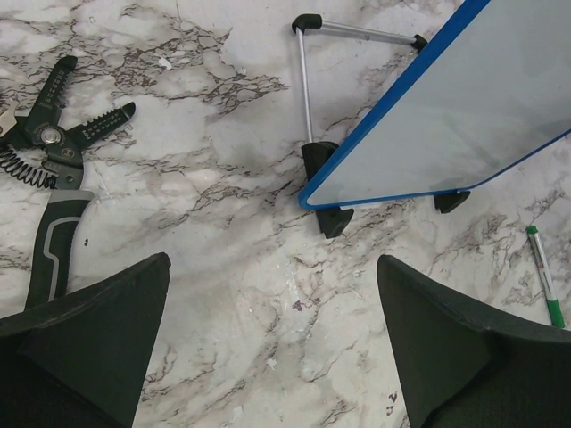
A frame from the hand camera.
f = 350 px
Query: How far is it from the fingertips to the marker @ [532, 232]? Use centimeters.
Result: 40.8 centimeters away.
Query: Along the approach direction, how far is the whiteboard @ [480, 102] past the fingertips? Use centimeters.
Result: About 8.3 centimeters along the axis.
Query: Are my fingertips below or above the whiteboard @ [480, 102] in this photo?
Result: The fingertips appear below the whiteboard @ [480, 102] in the photo.
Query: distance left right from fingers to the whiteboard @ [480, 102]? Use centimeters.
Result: 10.8 centimeters to the right, more or less.
